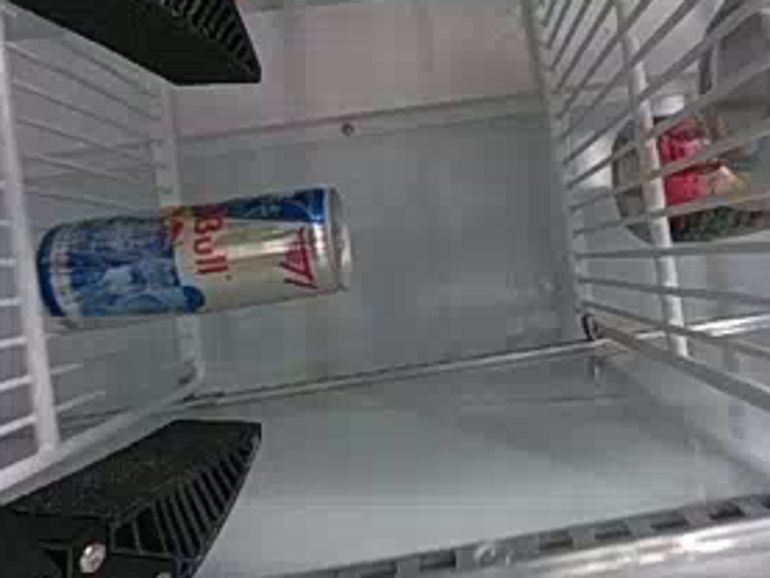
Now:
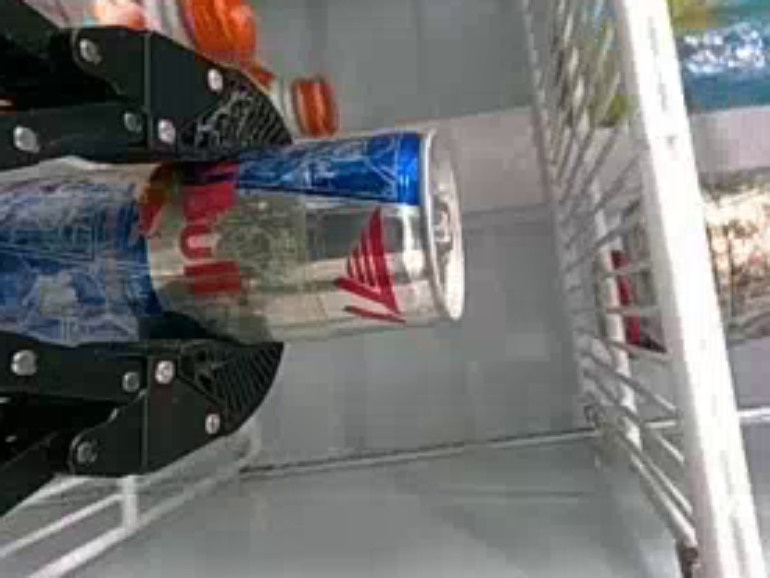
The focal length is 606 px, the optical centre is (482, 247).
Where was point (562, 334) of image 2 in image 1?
[554, 243]
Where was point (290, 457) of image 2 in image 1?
[242, 383]
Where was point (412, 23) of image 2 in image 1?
out of view
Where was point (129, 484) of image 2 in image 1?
[45, 404]
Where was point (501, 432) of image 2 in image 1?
[487, 348]
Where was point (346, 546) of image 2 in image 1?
[341, 461]
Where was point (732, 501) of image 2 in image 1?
out of view
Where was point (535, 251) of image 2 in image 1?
[523, 147]
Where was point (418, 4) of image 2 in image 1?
out of view
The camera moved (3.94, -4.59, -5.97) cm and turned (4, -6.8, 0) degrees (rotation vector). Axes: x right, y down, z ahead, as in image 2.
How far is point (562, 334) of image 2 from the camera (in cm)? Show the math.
Same point in image 1: (554, 243)
Lens distortion: small
With the camera's turn undone = (554, 243) rotated by (-4, 6.8, 0) degrees = (629, 286)
Shift in x = 629 - 562 = 67 px
Pixels from centre = 629 - 482 = 147 px
Depth = (focal length * move right - pixels from centre * move ahead) / shift = (606 * 3.94 - 147 * (-5.97)) / 67 = (2387.64 - (-877.59)) / 67 = 3265.23 / 67 = 48.7 cm
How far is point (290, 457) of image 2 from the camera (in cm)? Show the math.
Same point in image 1: (242, 383)
Lens distortion: small
With the camera's turn undone = (242, 383) rotated by (-4, 6.8, 0) degrees = (318, 422)
Shift in y = 422 - 457 = -35 px
Pixels from centre = 422 - 247 = 175 px
Depth = (focal length * move down - pixels from centre * move ahead) / shift = (606 * (-4.59) - 175 * (-5.97)) / (-35) = (-2781.54 - (-1044.75)) / (-35) = -1736.79 / (-35) = 49.6 cm
